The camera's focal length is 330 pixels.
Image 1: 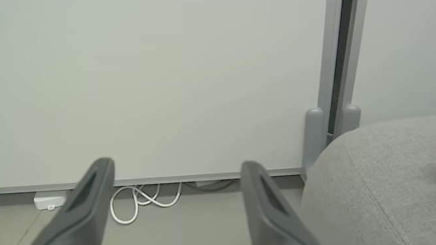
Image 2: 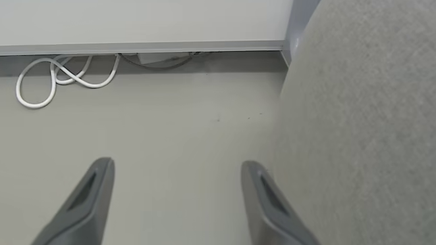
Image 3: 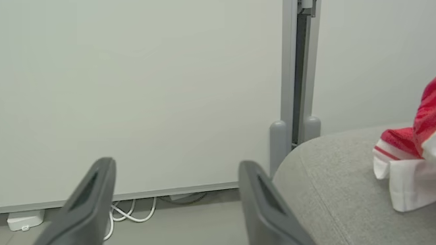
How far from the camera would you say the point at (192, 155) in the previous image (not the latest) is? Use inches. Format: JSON {"estimate_in": 19.5}
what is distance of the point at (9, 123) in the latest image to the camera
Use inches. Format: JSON {"estimate_in": 28.0}
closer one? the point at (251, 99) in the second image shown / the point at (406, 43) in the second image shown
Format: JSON {"estimate": "point at (406, 43) in the second image shown"}
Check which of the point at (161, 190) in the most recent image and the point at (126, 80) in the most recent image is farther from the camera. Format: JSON {"estimate": "point at (161, 190) in the most recent image"}
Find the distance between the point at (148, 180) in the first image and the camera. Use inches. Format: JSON {"estimate_in": 32.5}
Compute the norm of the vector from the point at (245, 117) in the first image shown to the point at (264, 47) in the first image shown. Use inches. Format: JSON {"estimate_in": 6.3}
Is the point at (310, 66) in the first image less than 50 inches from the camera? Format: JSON {"estimate": true}
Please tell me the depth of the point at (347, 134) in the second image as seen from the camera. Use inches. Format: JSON {"estimate_in": 7.0}
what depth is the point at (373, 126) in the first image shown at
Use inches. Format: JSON {"estimate_in": 18.3}
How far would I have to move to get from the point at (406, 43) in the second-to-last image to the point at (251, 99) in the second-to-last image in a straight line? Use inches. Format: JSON {"estimate_in": 17.8}
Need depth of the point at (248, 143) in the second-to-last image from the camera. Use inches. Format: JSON {"estimate_in": 20.5}
